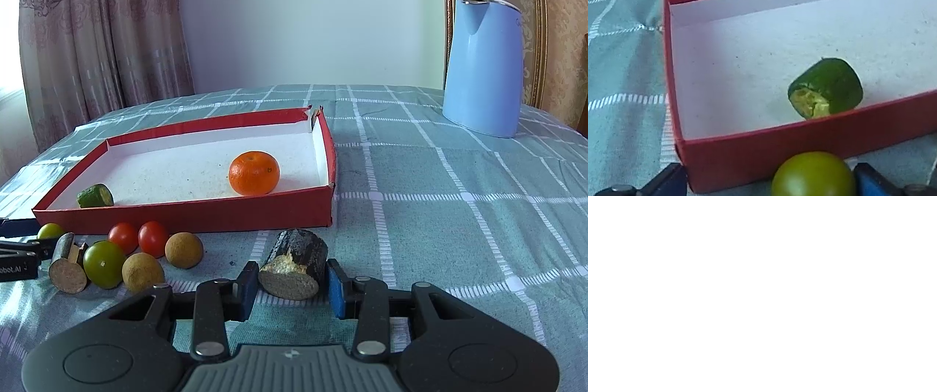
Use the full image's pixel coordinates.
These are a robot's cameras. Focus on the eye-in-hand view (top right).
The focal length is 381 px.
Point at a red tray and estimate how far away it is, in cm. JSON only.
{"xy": [782, 145], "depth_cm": 15.9}
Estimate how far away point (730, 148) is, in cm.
15.3
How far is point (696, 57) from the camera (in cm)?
27.0
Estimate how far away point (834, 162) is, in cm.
13.6
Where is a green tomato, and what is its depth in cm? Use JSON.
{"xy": [813, 192], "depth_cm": 12.8}
